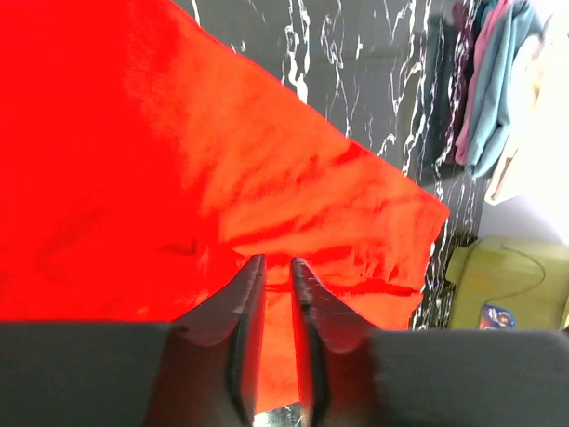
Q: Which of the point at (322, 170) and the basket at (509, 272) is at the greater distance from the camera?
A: the basket at (509, 272)
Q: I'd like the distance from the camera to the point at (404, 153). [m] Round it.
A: 0.40 metres
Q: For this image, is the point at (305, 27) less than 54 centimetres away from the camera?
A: yes
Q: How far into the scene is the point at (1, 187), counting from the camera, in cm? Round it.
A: 14 centimetres
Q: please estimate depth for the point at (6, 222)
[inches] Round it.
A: 6 inches
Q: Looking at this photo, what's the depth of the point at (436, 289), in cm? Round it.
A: 58 centimetres
